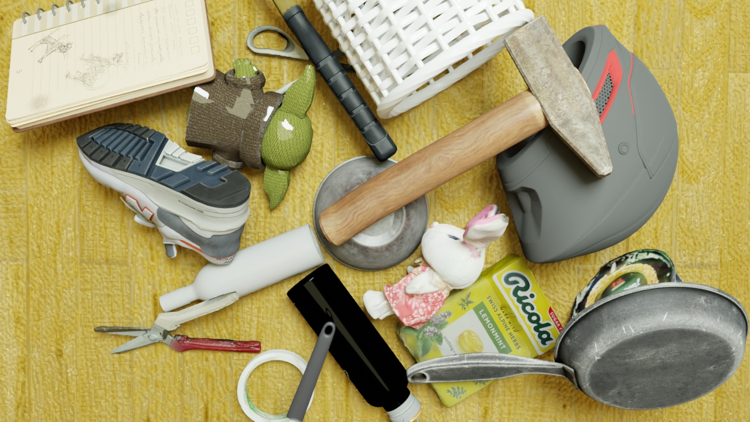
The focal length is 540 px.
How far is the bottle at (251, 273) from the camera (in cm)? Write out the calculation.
Endpoints: (161, 306), (318, 243)
Physical size ≈ 20.3 cm
Size in the image = √((318 - 161)² + (306 - 243)²) = 169 px
Depth = focal length × physical size / size in the image = 540 × 20.3 / 169 = 64.9 cm
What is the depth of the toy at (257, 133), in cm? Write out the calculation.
Endpoints: (237, 59), (271, 209)
Physical size ≈ 17.7 cm
Size in the image = √((271 - 237)² + (209 - 59)²) = 154 px
Depth = focal length × physical size / size in the image = 540 × 17.7 / 154 = 62.1 cm
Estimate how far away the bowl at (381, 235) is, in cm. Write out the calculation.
Endpoints: (312, 211), (428, 211)
Physical size ≈ 13.9 cm
Size in the image = 428 - 312 = 116 px
Depth = focal length × physical size / size in the image = 540 × 13.9 / 116 = 64.7 cm
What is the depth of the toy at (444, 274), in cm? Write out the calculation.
Endpoints: (491, 204), (380, 319)
Physical size ≈ 18.3 cm
Size in the image = √((491 - 380)² + (319 - 204)²) = 160 px
Depth = focal length × physical size / size in the image = 540 × 18.3 / 160 = 61.8 cm
